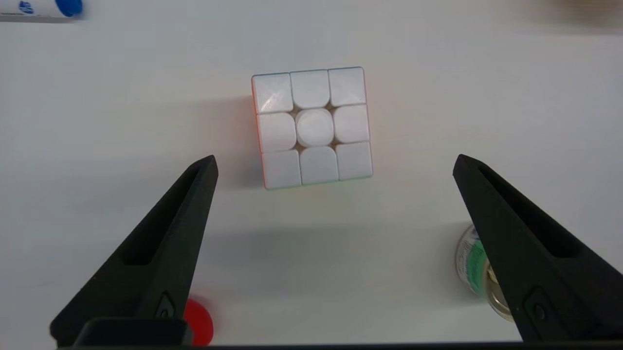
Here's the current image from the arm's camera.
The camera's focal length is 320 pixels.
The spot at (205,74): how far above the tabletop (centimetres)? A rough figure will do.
0 cm
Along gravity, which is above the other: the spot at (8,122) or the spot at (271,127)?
the spot at (271,127)
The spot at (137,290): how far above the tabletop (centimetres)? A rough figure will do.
14 cm
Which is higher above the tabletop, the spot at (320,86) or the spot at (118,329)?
the spot at (118,329)
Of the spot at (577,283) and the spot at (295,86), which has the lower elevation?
the spot at (295,86)
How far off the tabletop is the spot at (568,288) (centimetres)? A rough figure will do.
15 cm
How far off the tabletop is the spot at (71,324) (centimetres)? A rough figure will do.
15 cm
